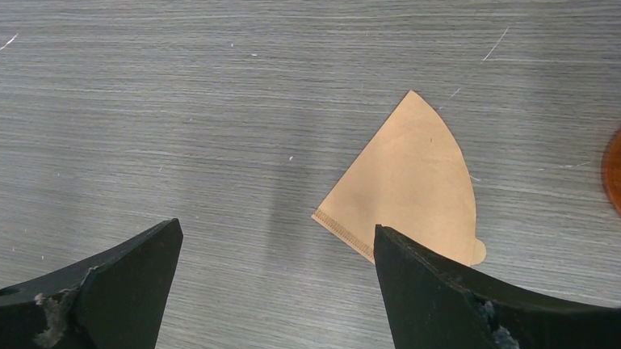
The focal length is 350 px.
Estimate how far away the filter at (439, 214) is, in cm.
24.5
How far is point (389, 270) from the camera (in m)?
0.128
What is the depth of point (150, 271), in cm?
11.8
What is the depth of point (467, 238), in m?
0.243
